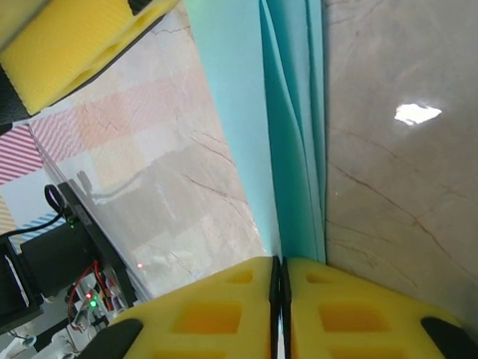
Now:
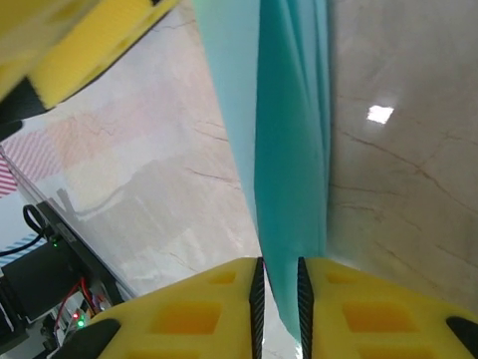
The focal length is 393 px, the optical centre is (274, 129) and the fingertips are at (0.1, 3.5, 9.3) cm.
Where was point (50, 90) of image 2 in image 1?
[33, 95]
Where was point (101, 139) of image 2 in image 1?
[109, 131]
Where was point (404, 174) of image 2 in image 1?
[400, 223]
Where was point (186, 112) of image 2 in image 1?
[183, 119]
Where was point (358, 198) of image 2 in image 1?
[351, 239]
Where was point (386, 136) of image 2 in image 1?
[382, 179]
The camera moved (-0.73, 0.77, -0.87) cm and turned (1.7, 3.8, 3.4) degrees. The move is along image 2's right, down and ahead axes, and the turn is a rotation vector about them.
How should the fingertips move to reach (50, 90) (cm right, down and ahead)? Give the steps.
Match in image 1: (33, 95)
Lens distortion: small
Corrected for the turn = (33, 95) rotated by (-1.7, -3.8, -3.4) degrees = (-5, 121)
Disparity in x = -5 − 50 = -55 px
Pixels from centre = -5 − 274 = -279 px
Depth = (focal length × move right − pixels from centre × move ahead) ÷ disparity = (393 × (-0.73) − (-279) × (-0.87)) ÷ (-55) = (-286.89 − 242.73) ÷ (-55) = -529.62 ÷ (-55) = 9.6 cm
Right of the camera = (x − centre x) × depth ÷ focal length = (50 − 274) × 9.6 ÷ 393 = -5.5 cm
Down from the camera = (y − centre y) × depth ÷ focal length = (90 − 129) × 9.6 ÷ 393 = -1.0 cm
From the fingertips = (right, down, depth) − fingertips = (-5.5, -1.0, 9.6) − (0.1, 3.5, 9.3) = (-5.6, -4.5, 0.3) cm
Would closing now pinch that exact spot? no
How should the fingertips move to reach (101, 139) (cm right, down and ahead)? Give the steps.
Match in image 1: (109, 131)
Lens distortion: small
Corrected for the turn = (109, 131) rotated by (-1.7, -3.8, -3.4) degrees = (78, 154)
Disparity in x = 78 − 101 = -23 px
Pixels from centre = 78 − 274 = -196 px
Depth = (focal length × move right − pixels from centre × move ahead) ÷ disparity = (393 × (-0.73) − (-196) × (-0.87)) ÷ (-23) = (-286.89 − 170.52) ÷ (-23) = -457.41 ÷ (-23) = 19.9 cm
Right of the camera = (x − centre x) × depth ÷ focal length = (101 − 274) × 19.9 ÷ 393 = -8.8 cm
Down from the camera = (y − centre y) × depth ÷ focal length = (139 − 129) × 19.9 ÷ 393 = 0.5 cm
From the fingertips = (right, down, depth) − fingertips = (-8.8, 0.5, 19.9) − (0.1, 3.5, 9.3) = (-8.9, -3.0, 10.6) cm
Would closing now pinch that exact spot? no
